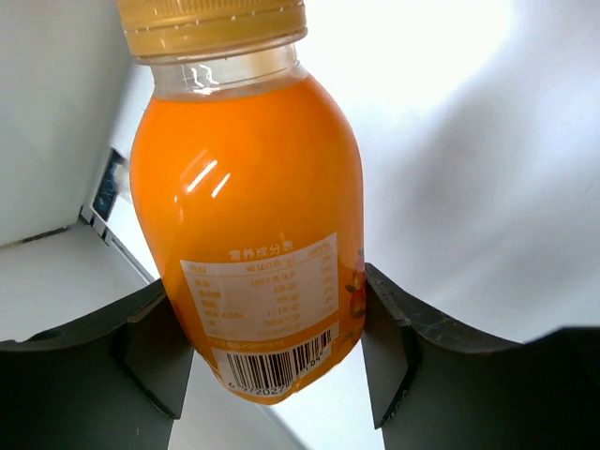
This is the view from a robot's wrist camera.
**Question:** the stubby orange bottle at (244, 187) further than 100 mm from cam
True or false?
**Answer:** false

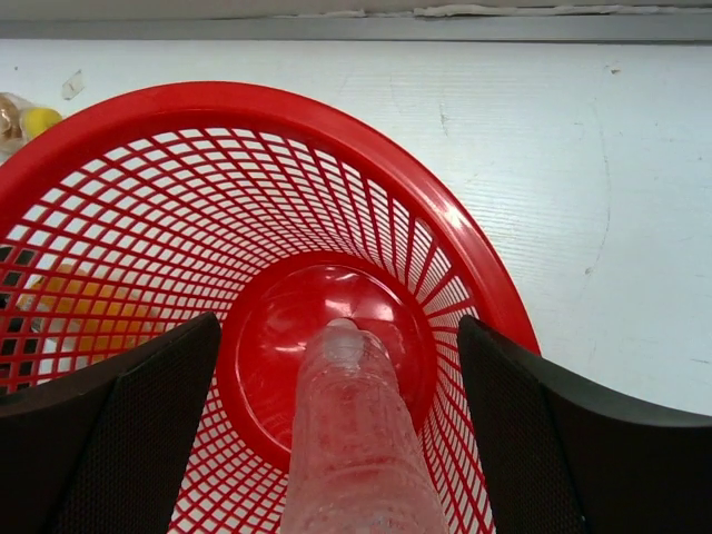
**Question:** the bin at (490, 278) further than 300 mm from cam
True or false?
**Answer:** false

